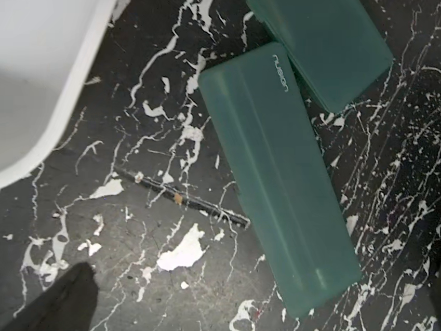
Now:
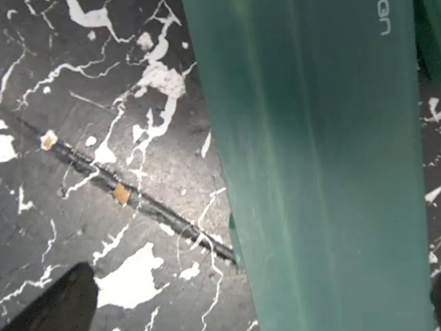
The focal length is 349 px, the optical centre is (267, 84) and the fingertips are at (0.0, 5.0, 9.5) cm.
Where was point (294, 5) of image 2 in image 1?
[247, 87]
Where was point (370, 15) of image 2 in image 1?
[278, 85]
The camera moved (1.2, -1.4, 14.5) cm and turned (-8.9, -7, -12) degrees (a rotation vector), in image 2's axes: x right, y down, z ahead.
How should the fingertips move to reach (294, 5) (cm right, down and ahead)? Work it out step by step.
Match in image 1: (247, 87)
Lens distortion: small, but non-square pixels can throw off triangulation
Depth ≈ 10.0 cm
Right of the camera ≈ 0.8 cm
Down from the camera ≈ -2.1 cm
Offset = (right, down, depth) - fingertips = (0.8, -2.1, 10.0) - (0.0, 5.0, 9.5) = (0.8, -7.1, 0.5) cm
Between the fingers? no
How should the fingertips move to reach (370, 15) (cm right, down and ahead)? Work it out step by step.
Match in image 1: (278, 85)
Lens distortion: small
Without the rotation = (278, 85) rotated by (8.9, 7, 12) degrees = (326, 37)
Parallax in x = 326 - 370 = -44 px
Pixels from centre = 326 - 267 = 59 px
Depth = (focal length * move right - pixels from centre * move ahead) / parallax = (349 * 1.2 - 59 * 14.5) / (-44) = (418.8 - 855.5) / (-44) = -436.7 / (-44) = 9.9 cm
Right of the camera = (x - centre x) * depth / focal length = (370 - 267) * 9.9 / 349 = 2.9 cm
Down from the camera = (y - centre y) * depth / focal length = (15 - 84) * 9.9 / 349 = -2.0 cm
Offset = (right, down, depth) - fingertips = (2.9, -2.0, 9.9) - (0.0, 5.0, 9.5) = (2.9, -7.0, 0.4) cm
Between the fingers? no
